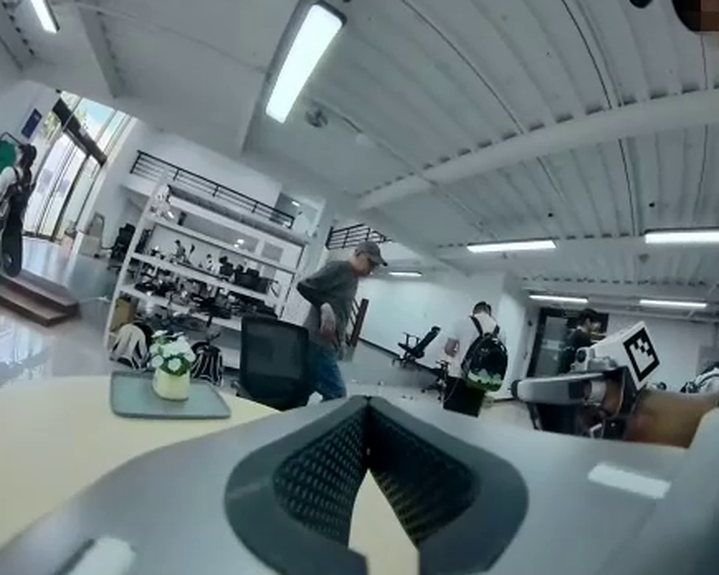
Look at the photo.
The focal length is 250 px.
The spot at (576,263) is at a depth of 3.34 m.
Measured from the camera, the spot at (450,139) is 2.00 m away.
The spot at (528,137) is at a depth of 1.56 m.
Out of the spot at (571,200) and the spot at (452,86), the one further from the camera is the spot at (571,200).
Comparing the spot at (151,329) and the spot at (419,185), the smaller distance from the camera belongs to the spot at (151,329).
